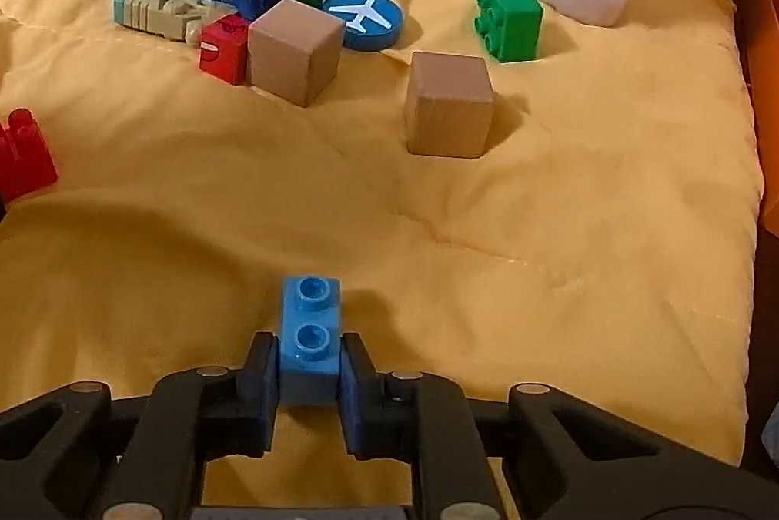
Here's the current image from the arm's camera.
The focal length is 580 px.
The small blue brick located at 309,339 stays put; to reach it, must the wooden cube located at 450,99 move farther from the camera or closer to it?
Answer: Closer.
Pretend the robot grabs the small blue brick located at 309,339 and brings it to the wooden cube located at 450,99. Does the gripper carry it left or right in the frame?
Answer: Right.
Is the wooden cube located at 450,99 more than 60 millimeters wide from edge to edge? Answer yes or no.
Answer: No.
